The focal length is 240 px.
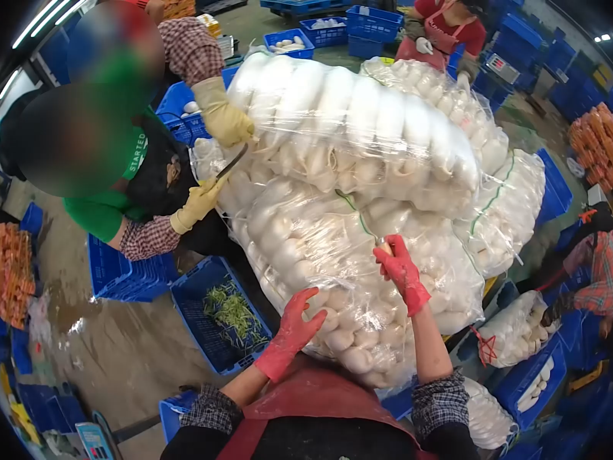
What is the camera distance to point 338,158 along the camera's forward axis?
0.584 m

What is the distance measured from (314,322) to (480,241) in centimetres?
57.9

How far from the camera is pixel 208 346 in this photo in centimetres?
113.0

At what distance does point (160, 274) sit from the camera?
124.9 cm

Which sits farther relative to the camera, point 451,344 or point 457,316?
point 451,344

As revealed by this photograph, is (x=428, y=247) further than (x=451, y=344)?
No

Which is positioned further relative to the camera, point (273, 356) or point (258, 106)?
point (258, 106)

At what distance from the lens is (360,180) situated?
57.2 cm

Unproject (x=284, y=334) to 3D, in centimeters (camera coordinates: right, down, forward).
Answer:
(-4.3, 20.1, 42.3)

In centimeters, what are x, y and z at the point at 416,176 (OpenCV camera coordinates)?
(25.9, -12.7, 50.2)

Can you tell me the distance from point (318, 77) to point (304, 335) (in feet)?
1.896

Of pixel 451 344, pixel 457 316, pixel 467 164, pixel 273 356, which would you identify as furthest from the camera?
pixel 451 344

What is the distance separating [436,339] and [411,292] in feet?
0.367

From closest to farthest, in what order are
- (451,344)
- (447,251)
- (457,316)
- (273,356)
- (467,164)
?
(273,356), (467,164), (457,316), (447,251), (451,344)

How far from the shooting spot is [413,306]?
15.48 inches

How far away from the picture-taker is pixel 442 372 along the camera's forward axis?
0.341m

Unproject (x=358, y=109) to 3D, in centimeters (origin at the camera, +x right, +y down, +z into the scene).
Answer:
(12.1, -28.5, 49.4)

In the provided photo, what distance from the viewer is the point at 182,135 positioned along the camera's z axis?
110.5 centimetres

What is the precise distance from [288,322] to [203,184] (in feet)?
1.250

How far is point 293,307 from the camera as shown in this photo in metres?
0.451

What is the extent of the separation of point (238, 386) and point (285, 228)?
1.341 ft

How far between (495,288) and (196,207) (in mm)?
1739

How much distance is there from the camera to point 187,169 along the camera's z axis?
2.392 ft
